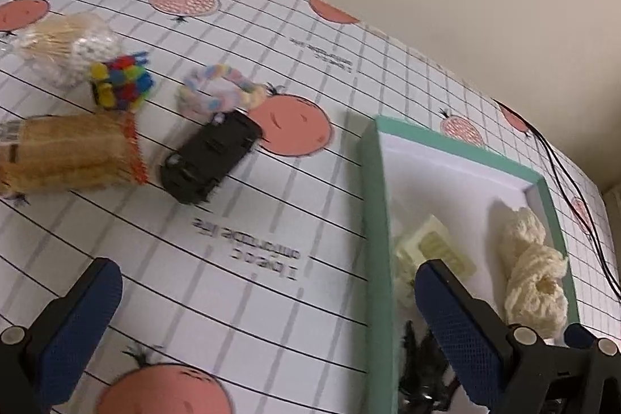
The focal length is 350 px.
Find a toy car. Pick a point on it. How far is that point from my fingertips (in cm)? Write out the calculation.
Where the fingertips would meet: at (265, 253), depth ≈ 13.1 cm
Toy car: at (197, 168), depth ≈ 19.6 cm
Ahead = object depth − fingertip depth = 19.6 − 13.1 = 6.5 cm
Right of the fingertips ≈ -3.9 cm
Down from the fingertips ≈ -3.2 cm
Straight-line distance = √(ahead² + right² + down²) = √(6.5² + (-3.9)² + (-3.2)²) = 8.2 cm
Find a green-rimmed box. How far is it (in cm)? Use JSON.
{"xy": [395, 147], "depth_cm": 27.7}
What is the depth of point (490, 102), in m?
0.395
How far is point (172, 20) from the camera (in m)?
0.305
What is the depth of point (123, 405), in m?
0.133
